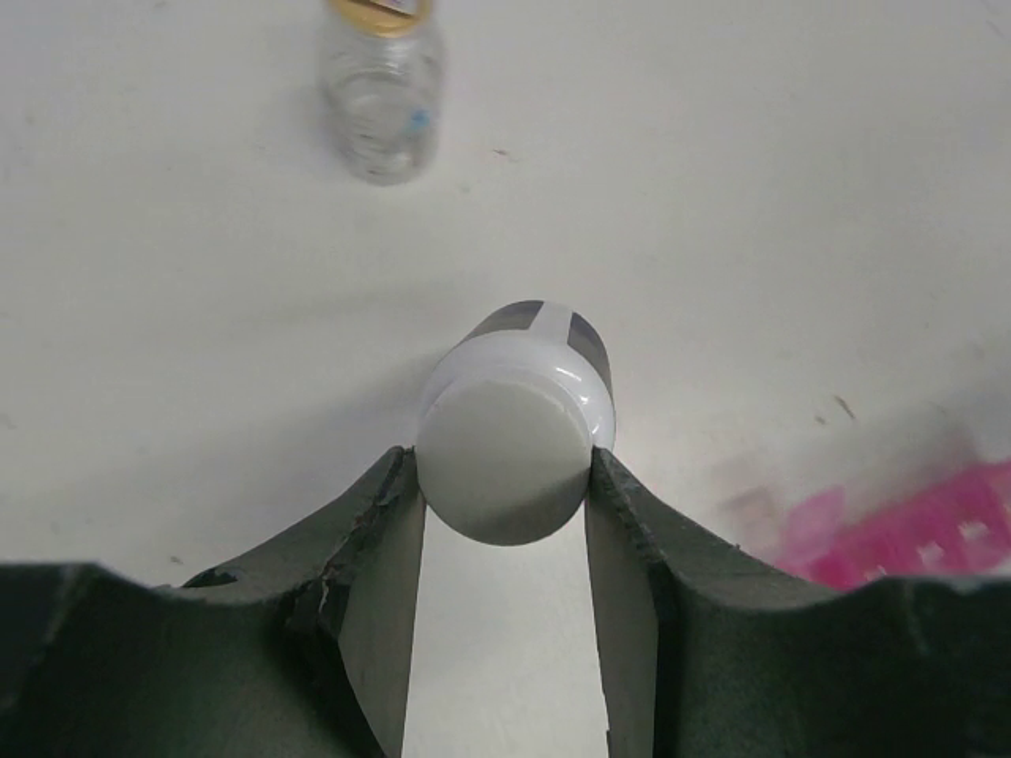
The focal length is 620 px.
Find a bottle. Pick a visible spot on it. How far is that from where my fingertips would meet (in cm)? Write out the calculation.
Where the fingertips would meet: pixel (506, 460), depth ≈ 14.9 cm
Bottle: pixel (381, 56), depth ≈ 21.7 cm
Forward = object depth - fingertip depth = 21.7 - 14.9 = 6.8 cm
Right of the fingertips ≈ -4.4 cm
Down from the fingertips ≈ -13.4 cm
Distance = sqrt(forward^2 + right^2 + down^2) = sqrt(6.8^2 + (-4.4)^2 + (-13.4)^2) = 15.7 cm
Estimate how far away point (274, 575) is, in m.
0.072
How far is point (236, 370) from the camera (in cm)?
26.8
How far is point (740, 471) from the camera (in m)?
0.298
